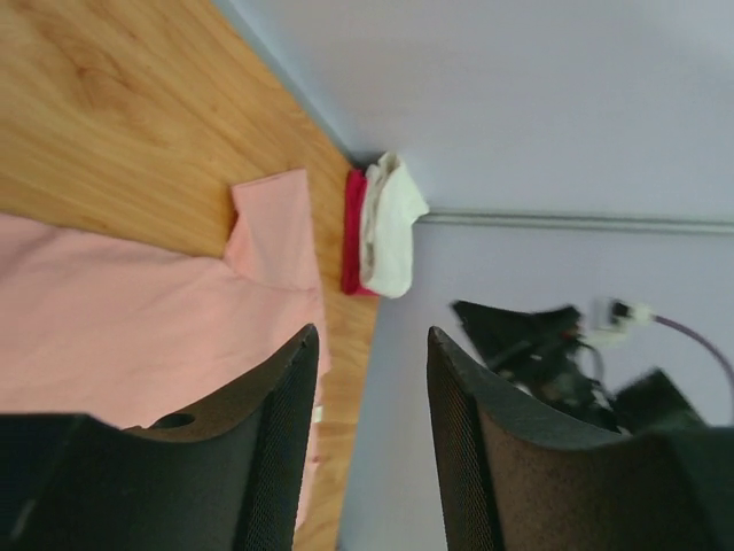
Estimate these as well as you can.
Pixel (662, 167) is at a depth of 67.9 centimetres.
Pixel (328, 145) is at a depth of 70.0 centimetres.
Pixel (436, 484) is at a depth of 87.0 centimetres.
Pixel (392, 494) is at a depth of 89.1 centimetres.
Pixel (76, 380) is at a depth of 36.2 centimetres.
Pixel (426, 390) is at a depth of 92.3 centimetres.
